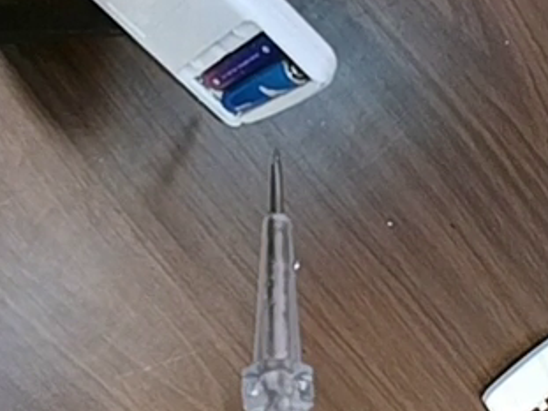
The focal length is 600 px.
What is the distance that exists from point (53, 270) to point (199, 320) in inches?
2.48

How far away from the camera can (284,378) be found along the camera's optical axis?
0.094m

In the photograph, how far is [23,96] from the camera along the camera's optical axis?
0.701 ft

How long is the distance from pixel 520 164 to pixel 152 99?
0.527ft

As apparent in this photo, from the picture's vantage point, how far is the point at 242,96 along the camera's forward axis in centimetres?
19.9

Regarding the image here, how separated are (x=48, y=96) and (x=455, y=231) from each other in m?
0.177

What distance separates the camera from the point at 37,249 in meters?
0.227

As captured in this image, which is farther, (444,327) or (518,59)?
(444,327)

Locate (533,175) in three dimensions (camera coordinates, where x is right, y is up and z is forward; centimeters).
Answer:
(11.7, 1.2, 25.3)

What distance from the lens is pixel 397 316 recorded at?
25.7 cm

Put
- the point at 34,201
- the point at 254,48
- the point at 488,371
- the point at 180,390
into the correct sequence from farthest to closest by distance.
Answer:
the point at 488,371, the point at 180,390, the point at 34,201, the point at 254,48

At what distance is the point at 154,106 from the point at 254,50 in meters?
0.061

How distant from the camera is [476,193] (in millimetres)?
251

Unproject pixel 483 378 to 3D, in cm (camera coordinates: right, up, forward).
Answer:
(10.1, -8.6, 27.2)

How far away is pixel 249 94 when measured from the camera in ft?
0.643

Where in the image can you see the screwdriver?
[274,309]

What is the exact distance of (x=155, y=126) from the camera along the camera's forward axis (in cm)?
22.4

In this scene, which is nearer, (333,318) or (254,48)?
(254,48)
